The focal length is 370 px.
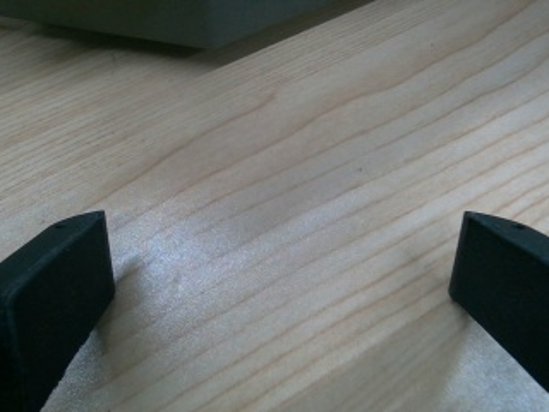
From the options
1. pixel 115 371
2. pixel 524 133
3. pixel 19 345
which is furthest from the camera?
pixel 524 133

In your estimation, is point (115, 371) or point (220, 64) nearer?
point (115, 371)

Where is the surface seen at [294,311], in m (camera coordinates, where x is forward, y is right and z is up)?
(0.111, 0.006, -0.031)

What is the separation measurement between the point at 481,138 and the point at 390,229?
52mm

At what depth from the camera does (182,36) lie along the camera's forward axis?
0.14 meters

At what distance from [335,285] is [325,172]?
0.04 metres

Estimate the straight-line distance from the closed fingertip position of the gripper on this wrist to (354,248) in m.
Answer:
0.03

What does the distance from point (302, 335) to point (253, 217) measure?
0.04m

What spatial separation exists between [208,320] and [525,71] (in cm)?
15.5

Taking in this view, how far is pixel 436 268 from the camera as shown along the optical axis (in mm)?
118

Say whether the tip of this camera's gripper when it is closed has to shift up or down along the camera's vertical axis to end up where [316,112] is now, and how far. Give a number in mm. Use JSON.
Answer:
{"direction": "up", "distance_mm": 43}

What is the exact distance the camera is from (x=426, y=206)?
0.13 meters

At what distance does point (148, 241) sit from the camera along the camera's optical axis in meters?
0.12

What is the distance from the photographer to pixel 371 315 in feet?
0.37

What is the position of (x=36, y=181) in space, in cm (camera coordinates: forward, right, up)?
(12.7, -8.6, 0.9)

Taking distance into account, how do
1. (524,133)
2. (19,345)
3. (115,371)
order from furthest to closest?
(524,133), (115,371), (19,345)

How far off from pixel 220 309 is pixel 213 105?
7.9 cm

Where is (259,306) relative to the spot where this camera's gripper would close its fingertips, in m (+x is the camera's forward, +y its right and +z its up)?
(-0.003, -0.005, -0.022)

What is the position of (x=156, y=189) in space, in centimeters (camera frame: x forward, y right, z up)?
(12.7, -4.1, 0.6)

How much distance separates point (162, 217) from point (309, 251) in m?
0.05

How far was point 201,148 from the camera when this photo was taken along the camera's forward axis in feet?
0.45

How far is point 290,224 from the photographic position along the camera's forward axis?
0.405 feet

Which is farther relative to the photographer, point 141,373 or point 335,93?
point 335,93

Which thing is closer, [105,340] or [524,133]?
[105,340]

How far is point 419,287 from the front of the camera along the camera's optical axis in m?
0.12

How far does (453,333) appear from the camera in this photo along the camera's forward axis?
10.8cm

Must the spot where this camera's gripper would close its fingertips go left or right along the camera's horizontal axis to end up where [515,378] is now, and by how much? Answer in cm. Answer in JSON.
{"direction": "right", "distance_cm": 5.7}
